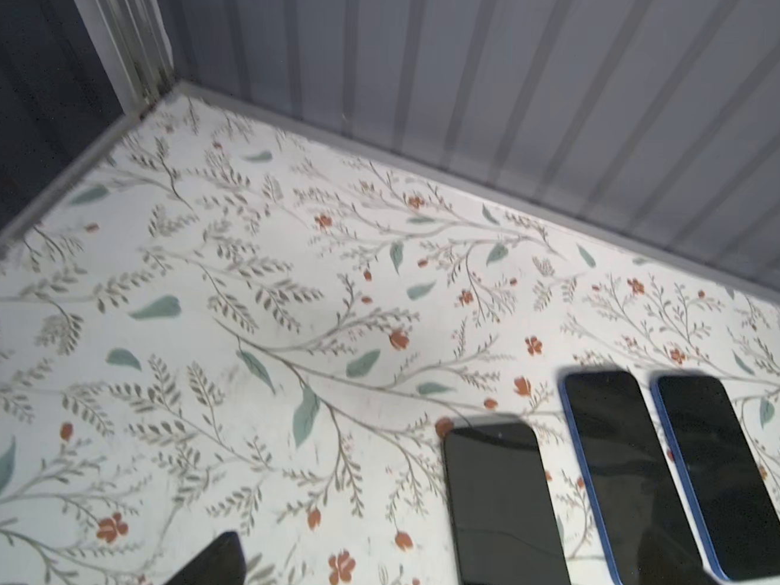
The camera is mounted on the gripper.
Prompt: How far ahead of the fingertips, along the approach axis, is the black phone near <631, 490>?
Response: 14.6cm

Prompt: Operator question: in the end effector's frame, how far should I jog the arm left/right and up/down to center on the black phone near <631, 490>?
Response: 14.4cm right, 14.5cm down

